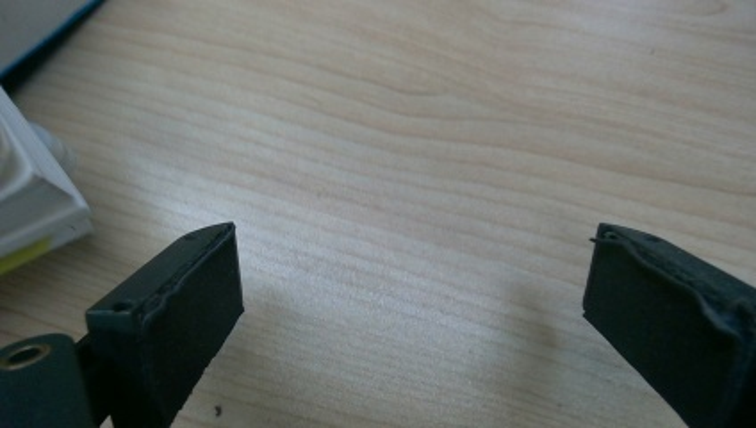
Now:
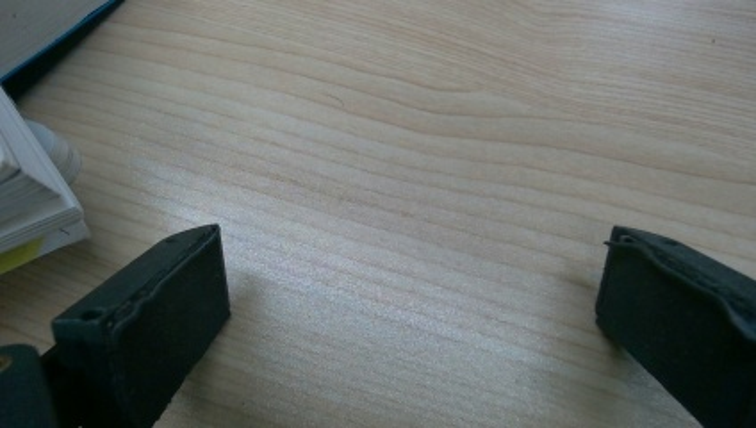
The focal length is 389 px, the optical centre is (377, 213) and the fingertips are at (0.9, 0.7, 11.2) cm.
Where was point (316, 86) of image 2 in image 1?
[296, 88]
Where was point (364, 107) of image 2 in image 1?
[340, 109]
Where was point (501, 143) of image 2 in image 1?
[463, 143]
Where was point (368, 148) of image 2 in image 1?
[343, 148]
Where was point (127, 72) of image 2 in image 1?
[114, 71]
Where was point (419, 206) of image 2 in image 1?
[390, 201]
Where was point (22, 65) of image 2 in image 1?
[15, 63]
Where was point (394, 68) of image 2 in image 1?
[368, 72]
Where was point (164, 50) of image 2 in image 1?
[149, 51]
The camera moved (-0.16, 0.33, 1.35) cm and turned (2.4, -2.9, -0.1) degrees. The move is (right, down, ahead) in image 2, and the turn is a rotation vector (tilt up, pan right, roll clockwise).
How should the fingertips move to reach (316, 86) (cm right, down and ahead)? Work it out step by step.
Match in image 1: (296, 88)
Lens distortion: small
Corrected for the turn = (296, 88) rotated by (-2.4, 2.9, 0.1) degrees = (317, 107)
Disparity in y = 107 − 86 = 21 px
Pixels from centre = 107 − 213 = -106 px
Depth = (focal length × move down − pixels from centre × move ahead) / disparity = (389 × 0.33 − (-106) × 1.35) / 21 = (128.37 − (-143.1)) / 21 = 271.47 / 21 = 12.9 cm
Right of the camera = (x − centre x) × depth / focal length = (316 − 377) × 12.9 / 389 = -2.0 cm
Down from the camera = (y − centre y) × depth / focal length = (86 − 213) × 12.9 / 389 = -4.2 cm
From the fingertips = (right, down, depth) − fingertips = (-2.0, -4.2, 12.9) − (0.9, 0.7, 11.2) = (-2.9, -4.9, 1.7) cm
Would closing now pinch that exact spot? no
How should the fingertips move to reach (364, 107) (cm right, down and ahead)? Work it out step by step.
Match in image 1: (340, 109)
Lens distortion: small
Corrected for the turn = (340, 109) rotated by (-2.4, 2.9, 0.1) degrees = (360, 127)
Disparity in y = 127 − 107 = 20 px
Pixels from centre = 127 − 213 = -86 px
Depth = (focal length × move down − pixels from centre × move ahead) / disparity = (389 × 0.33 − (-86) × 1.35) / 20 = (128.37 − (-116.1)) / 20 = 244.47 / 20 = 12.2 cm
Right of the camera = (x − centre x) × depth / focal length = (364 − 377) × 12.2 / 389 = -0.4 cm
Down from the camera = (y − centre y) × depth / focal length = (107 − 213) × 12.2 / 389 = -3.3 cm
From the fingertips = (right, down, depth) − fingertips = (-0.4, -3.3, 12.2) − (0.9, 0.7, 11.2) = (-1.3, -4.0, 1.0) cm
Would closing now pinch that exact spot? no
